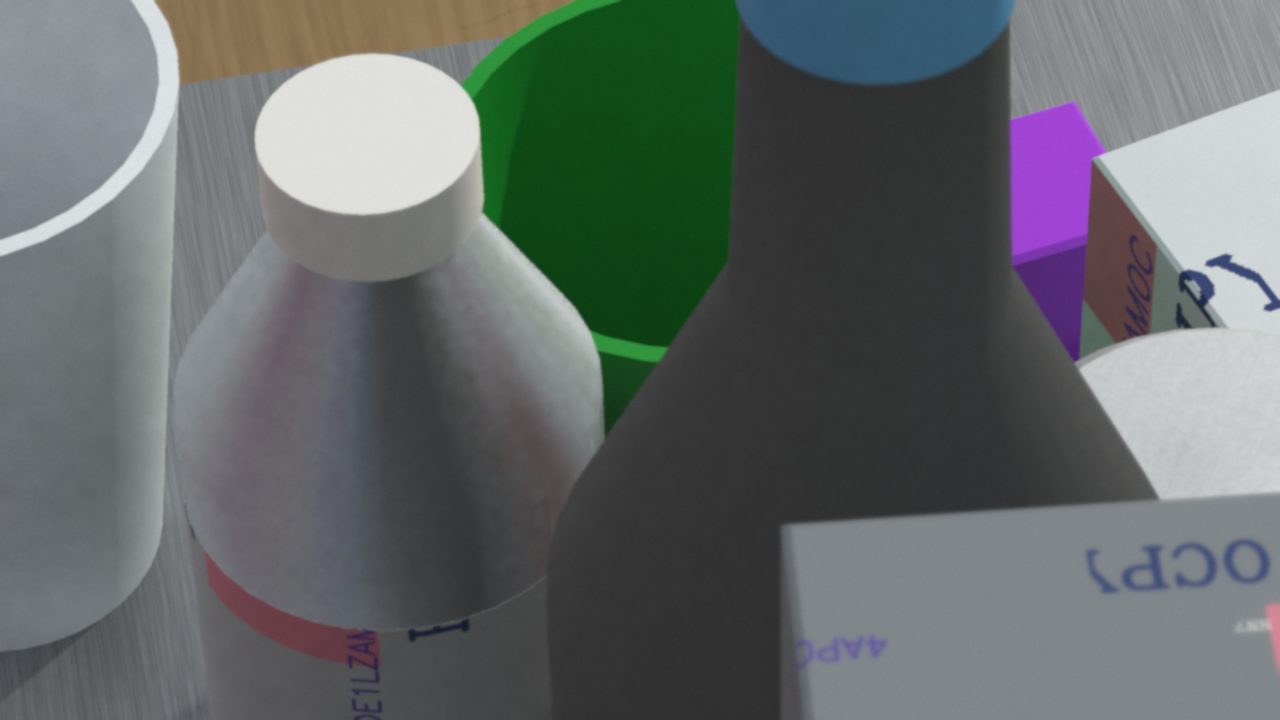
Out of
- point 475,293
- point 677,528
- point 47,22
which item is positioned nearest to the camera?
point 677,528

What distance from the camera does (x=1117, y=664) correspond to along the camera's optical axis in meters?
0.49

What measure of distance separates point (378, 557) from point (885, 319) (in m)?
0.17

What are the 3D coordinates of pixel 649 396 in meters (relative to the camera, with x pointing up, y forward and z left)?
(-0.004, 0.623, -0.001)

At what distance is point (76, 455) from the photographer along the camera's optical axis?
84.2 centimetres

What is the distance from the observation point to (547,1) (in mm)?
2254

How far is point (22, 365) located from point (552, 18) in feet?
0.33

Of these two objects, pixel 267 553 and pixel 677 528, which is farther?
pixel 267 553

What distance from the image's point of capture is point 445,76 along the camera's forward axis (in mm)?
726

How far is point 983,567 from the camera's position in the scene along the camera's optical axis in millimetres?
494

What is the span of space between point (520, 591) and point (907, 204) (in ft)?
0.63

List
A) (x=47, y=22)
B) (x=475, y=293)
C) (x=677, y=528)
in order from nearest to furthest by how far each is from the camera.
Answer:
(x=677, y=528) < (x=475, y=293) < (x=47, y=22)

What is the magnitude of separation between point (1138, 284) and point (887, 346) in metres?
0.26

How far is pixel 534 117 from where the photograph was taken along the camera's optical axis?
2.777 ft

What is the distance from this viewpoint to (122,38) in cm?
83.8

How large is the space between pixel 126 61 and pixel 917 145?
0.29m

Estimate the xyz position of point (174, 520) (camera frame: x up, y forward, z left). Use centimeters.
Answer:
(-2.7, 89.5, 7.7)

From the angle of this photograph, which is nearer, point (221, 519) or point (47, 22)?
point (221, 519)

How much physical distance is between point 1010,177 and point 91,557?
12.22 inches

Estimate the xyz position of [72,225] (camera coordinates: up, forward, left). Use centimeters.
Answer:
(2.0, 79.8, 8.4)

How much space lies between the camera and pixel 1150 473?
736mm

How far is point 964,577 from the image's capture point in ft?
1.62

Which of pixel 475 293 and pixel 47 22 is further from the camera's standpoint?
pixel 47 22
